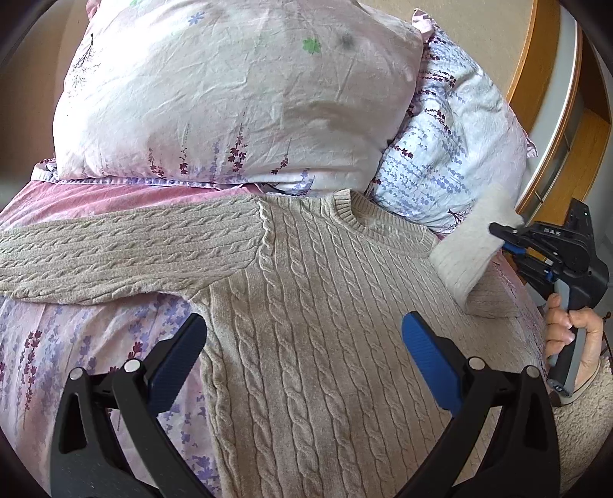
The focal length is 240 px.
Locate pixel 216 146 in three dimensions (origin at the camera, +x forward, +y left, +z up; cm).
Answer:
(22.7, 9.7, 11.2)

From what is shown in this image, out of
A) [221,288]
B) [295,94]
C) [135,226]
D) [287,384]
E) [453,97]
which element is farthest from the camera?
[453,97]

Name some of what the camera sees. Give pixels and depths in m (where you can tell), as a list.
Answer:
- floral bedsheet (75, 361)
- beige cable-knit sweater (307, 307)
- large floral pillow (238, 96): 0.194 m

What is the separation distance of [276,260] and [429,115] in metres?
0.31

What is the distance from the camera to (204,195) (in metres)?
0.26

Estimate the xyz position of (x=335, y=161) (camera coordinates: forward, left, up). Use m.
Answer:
(0.282, -0.038, 0.112)

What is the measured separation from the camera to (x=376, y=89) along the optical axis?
0.783 feet

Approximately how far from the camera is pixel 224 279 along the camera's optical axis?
167mm

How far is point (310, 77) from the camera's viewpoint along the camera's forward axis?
0.668ft

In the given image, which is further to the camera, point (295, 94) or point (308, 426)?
point (295, 94)

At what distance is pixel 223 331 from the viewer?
0.456ft

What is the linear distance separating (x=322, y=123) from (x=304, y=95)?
0.135 feet

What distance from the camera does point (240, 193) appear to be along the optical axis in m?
0.28

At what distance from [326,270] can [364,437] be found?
15.8 centimetres

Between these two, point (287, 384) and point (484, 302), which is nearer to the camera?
point (287, 384)

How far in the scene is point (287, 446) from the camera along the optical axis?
10.2 cm

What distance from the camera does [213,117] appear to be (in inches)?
7.95

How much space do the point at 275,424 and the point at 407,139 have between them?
377mm
